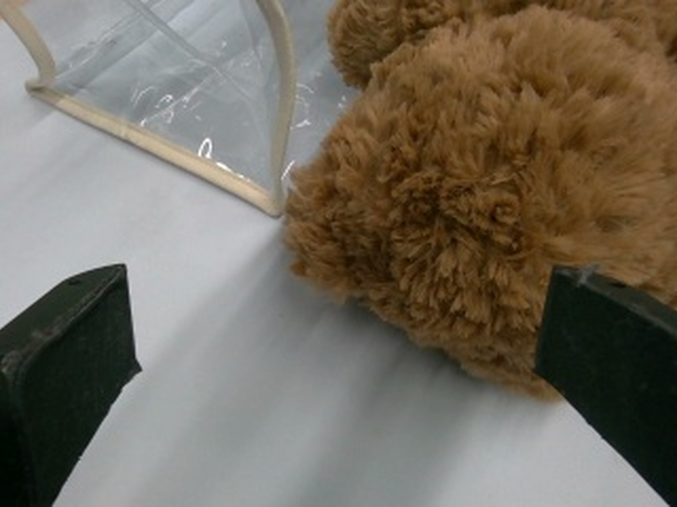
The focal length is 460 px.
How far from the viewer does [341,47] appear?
0.246m

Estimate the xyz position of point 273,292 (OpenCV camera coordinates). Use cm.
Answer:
(-3.3, 1.9, 22.7)

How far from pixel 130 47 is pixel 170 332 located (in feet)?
0.749

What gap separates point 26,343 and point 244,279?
0.169m

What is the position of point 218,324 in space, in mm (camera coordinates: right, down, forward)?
(-58, 34, 217)

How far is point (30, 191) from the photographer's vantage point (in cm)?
25.2

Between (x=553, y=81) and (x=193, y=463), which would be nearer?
(x=553, y=81)

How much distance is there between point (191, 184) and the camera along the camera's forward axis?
259 mm

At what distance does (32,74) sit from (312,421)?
30.5 centimetres

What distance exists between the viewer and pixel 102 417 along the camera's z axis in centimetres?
8.0

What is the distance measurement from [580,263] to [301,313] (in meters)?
0.128

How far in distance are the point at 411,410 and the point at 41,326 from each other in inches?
6.53

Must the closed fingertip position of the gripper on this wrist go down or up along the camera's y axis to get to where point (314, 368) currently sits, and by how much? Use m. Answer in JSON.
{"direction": "down", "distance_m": 0.045}

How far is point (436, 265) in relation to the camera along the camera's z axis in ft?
0.452

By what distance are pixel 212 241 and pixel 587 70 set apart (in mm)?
179

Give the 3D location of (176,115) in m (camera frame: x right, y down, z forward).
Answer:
(-0.105, -0.090, 0.287)

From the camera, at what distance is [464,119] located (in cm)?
13.2

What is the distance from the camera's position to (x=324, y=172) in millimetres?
170

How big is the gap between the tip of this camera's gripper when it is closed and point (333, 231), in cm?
5.1

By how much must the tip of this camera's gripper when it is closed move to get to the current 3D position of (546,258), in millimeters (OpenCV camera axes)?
(56, -6, 12)

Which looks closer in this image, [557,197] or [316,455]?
[557,197]

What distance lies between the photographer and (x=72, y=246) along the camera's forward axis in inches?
9.23

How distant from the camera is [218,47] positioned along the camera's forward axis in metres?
0.322

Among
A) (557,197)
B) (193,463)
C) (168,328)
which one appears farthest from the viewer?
(168,328)

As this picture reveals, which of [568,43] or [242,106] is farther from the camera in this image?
[242,106]

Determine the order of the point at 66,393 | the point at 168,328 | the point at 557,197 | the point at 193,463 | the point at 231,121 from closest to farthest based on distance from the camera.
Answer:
the point at 66,393 → the point at 557,197 → the point at 193,463 → the point at 168,328 → the point at 231,121

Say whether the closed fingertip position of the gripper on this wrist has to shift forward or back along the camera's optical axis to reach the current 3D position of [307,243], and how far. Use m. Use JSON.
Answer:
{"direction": "forward", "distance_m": 0.056}
